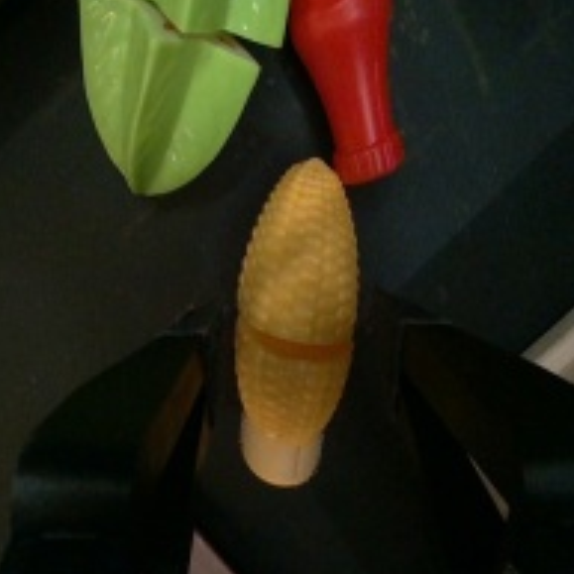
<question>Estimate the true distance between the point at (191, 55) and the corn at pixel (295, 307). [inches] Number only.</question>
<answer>2.3</answer>
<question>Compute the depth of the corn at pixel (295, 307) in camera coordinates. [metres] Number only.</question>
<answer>0.134</answer>
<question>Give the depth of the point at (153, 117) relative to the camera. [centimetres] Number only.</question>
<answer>12.1</answer>
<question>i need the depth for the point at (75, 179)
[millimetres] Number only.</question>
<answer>157</answer>
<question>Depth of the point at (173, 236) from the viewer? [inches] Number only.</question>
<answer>6.4</answer>
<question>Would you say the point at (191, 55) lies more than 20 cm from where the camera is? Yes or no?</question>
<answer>no</answer>
